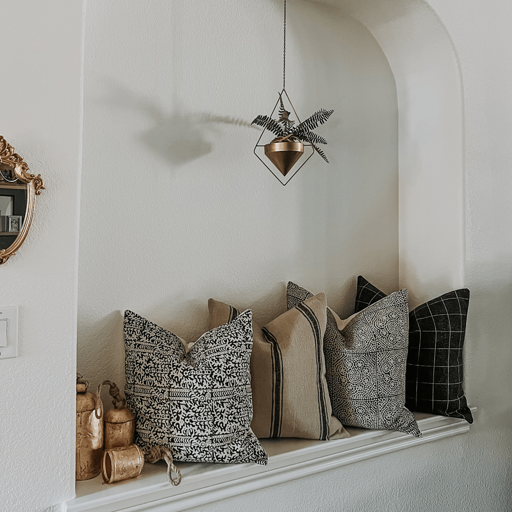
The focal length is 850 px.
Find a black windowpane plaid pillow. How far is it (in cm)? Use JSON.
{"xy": [432, 351], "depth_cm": 247.9}
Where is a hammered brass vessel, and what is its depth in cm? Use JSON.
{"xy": [88, 434], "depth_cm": 197.8}
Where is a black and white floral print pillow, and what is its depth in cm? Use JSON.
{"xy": [192, 391], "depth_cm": 201.3}
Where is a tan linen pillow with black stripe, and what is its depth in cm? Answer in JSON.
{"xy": [288, 372], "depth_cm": 222.0}
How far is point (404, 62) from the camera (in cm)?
270.1
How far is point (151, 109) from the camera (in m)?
2.278
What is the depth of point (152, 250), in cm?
228.8
